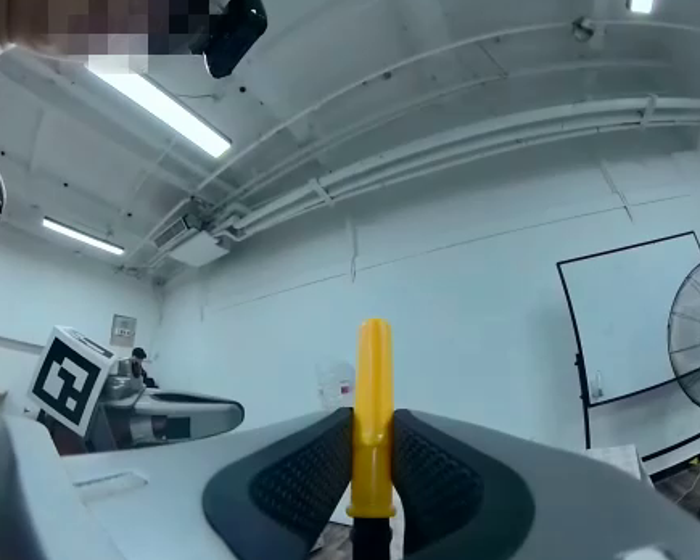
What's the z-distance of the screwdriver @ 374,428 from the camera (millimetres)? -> Somewhere near 94 millimetres.
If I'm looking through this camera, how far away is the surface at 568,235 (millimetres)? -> That's 1358 millimetres.
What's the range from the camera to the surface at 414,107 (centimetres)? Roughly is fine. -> Maybe 169 centimetres.
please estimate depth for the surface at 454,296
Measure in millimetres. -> It's about 1694 millimetres away.
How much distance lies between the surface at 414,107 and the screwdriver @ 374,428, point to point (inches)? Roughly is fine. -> It's about 87 inches.
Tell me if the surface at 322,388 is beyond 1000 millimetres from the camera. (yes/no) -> Yes.
